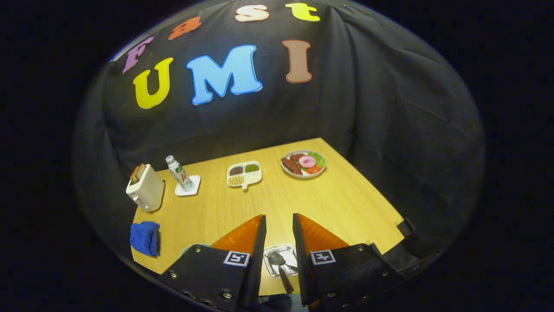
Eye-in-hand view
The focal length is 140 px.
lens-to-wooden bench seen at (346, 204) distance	44.4 centimeters
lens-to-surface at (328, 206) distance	44.8 centimeters
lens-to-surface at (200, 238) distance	33.0 centimeters
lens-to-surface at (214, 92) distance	49.9 centimeters
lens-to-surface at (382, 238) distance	27.8 centimeters
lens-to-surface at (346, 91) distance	61.0 centimeters
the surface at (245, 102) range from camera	57.9 centimeters
